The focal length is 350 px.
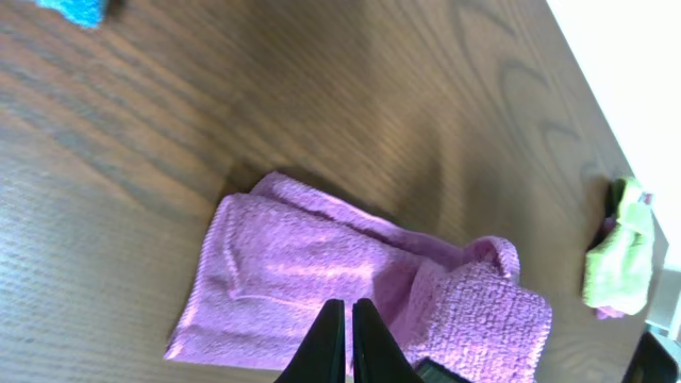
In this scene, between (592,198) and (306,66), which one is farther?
(592,198)

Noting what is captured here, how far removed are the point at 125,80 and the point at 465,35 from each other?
0.851 ft

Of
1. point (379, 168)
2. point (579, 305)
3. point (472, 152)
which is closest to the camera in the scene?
point (379, 168)

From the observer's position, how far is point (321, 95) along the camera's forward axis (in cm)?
22.6

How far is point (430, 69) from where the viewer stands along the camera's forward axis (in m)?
0.277

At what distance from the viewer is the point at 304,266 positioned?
0.650ft

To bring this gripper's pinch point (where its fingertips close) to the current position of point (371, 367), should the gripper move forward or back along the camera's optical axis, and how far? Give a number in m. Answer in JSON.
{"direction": "back", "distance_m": 0.036}

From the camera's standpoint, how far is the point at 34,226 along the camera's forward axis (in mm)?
154

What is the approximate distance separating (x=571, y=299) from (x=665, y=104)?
0.969ft

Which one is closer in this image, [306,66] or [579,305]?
[306,66]

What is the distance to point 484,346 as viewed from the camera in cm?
16.7

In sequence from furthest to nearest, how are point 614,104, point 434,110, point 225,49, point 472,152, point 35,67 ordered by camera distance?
point 614,104 > point 472,152 > point 434,110 > point 225,49 > point 35,67

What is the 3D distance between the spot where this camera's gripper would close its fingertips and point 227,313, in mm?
112

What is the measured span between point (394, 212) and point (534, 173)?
0.219 metres

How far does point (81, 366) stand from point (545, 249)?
1.558 feet

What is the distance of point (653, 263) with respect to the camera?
743 mm

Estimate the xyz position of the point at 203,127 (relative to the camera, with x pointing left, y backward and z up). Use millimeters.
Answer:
(76, -189, 36)

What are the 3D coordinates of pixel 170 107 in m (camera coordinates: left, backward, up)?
(0.089, -0.178, 0.044)

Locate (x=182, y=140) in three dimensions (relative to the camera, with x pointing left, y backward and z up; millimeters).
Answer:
(86, -184, 27)

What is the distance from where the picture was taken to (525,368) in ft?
0.539

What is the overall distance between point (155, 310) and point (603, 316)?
2.264ft

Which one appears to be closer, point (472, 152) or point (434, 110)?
point (434, 110)

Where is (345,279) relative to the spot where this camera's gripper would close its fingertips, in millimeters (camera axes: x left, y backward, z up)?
(-2, -115, -19)

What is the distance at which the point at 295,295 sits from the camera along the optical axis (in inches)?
7.74

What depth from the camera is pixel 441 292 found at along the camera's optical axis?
0.165m

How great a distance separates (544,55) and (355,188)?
280 mm

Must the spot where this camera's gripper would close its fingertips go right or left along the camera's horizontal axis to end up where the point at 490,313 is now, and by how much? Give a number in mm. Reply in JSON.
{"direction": "right", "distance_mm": 73}
